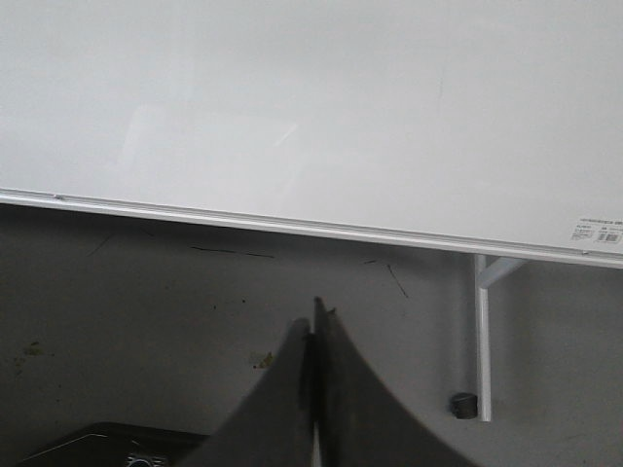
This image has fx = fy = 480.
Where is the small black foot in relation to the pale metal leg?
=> The small black foot is next to the lower end of the pale metal leg.
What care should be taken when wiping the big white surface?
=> Use a soft, non-abrasive cloth.
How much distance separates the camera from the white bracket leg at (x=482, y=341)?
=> 0.980 m or so.
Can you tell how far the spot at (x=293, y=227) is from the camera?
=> Looks like 0.465 m.
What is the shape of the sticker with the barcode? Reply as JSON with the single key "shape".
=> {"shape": "rectangle"}
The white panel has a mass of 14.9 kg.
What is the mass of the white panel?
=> 14.9 kg
